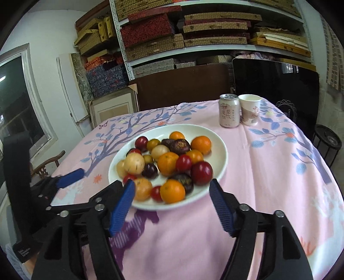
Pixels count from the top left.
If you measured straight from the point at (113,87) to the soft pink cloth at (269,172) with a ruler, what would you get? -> 150.9 centimetres
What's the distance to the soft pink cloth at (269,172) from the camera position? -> 20.5 centimetres
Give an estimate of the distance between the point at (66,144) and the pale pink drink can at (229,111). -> 145.6 centimetres
